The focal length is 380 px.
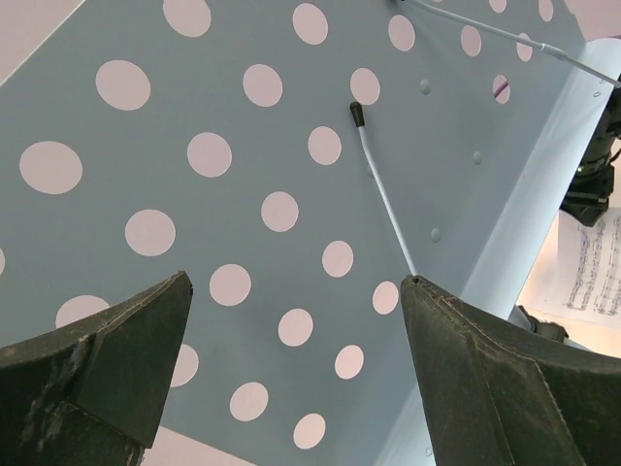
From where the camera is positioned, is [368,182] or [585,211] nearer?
[368,182]

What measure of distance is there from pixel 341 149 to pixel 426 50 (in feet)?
0.295

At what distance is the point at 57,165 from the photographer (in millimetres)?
144

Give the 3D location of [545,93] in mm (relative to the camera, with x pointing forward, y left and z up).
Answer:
(297, -184, 114)

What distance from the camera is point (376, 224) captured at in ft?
0.724

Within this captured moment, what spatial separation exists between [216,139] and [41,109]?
0.066m

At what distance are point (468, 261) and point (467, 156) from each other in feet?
0.235

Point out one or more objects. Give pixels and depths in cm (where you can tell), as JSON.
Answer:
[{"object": "tray", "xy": [262, 146], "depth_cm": 18.4}, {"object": "thin wire holder", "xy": [383, 194]}]

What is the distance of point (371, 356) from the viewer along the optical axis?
0.739ft

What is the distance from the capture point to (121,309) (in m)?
0.105

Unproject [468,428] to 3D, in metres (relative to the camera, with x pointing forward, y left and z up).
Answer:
(0.089, -0.037, -0.045)

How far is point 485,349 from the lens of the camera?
0.263 ft

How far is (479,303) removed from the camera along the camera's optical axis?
0.825 ft

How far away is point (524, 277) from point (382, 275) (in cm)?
9.4

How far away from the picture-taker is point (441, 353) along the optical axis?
0.106m

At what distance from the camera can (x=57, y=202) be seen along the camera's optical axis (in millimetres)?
145

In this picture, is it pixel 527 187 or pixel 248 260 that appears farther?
pixel 527 187

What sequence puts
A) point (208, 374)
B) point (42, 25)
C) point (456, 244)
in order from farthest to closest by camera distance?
point (456, 244), point (208, 374), point (42, 25)
